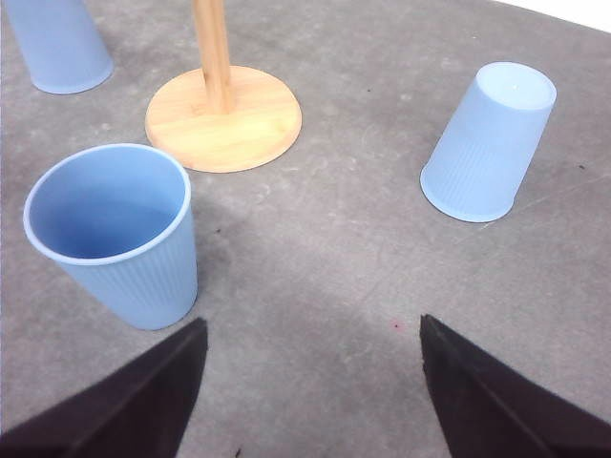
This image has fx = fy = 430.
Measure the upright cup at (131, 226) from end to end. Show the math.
Actual size ≈ 10.8 cm
Edge pixels: (56, 164), (197, 280)
Size in the image = √((197 − 56)² + (280 − 164)²) = 183 px
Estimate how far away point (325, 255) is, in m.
0.343
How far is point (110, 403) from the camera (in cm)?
7.9
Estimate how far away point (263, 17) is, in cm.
55.8
